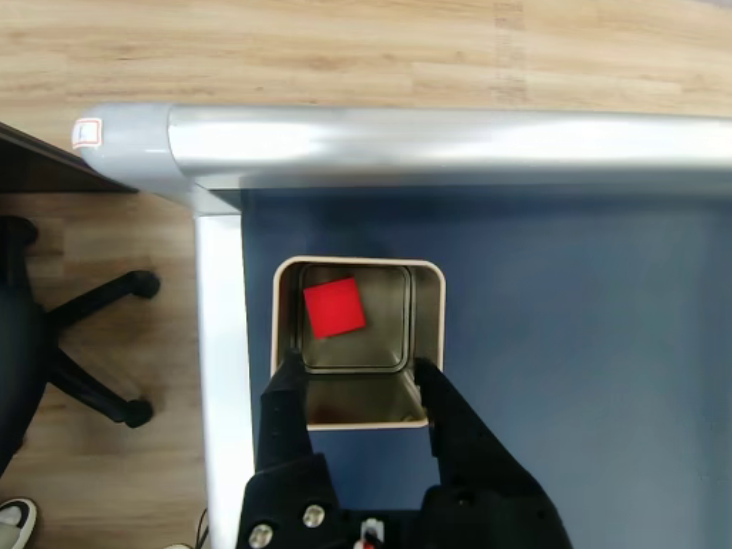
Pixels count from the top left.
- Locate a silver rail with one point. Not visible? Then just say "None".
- x=224, y=367
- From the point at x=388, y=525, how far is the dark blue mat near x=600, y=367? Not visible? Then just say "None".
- That's roughly 248 mm.
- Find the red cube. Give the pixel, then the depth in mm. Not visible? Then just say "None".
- x=332, y=307, 221 mm
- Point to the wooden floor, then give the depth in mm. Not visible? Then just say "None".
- x=370, y=37, 848 mm
